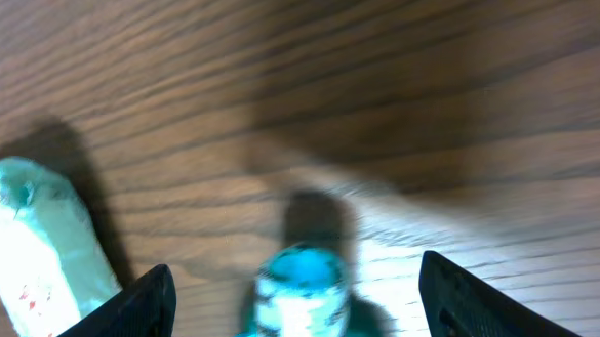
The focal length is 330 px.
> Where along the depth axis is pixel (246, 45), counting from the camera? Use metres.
0.127
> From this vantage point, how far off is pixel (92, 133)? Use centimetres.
15.7
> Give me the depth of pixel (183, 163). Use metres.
0.145
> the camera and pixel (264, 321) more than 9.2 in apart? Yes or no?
no
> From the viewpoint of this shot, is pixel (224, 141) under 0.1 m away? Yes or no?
no
